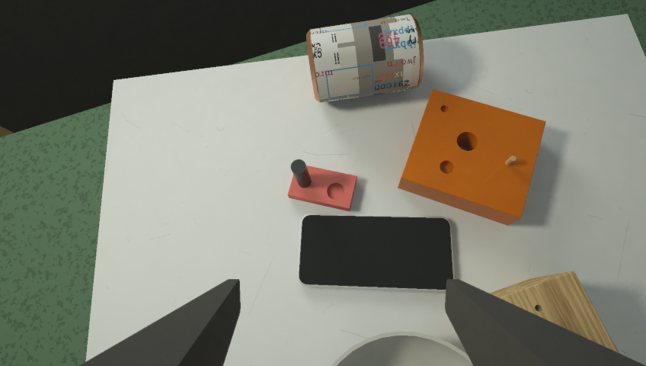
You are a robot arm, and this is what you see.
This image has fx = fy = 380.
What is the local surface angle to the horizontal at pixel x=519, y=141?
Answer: 0°
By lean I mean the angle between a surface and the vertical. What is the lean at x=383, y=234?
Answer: 90°
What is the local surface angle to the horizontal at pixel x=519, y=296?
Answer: 0°
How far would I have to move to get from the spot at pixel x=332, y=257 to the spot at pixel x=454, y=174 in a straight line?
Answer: 0.14 m
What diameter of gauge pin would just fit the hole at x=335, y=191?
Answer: 0.02 m
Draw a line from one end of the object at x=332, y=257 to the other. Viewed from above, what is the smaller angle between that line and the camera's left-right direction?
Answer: 2°
